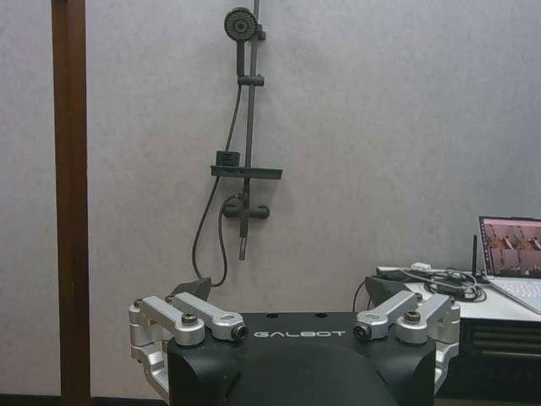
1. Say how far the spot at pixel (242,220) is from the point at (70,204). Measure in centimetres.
About 74 cm, straight-line.
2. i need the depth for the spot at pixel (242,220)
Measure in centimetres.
It's about 129 cm away.
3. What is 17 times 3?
51
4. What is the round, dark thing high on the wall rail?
A handheld shower head
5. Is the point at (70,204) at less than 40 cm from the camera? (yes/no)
No
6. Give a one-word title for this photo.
Robotics
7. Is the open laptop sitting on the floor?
No, the laptop is on a white-topped table at the right.
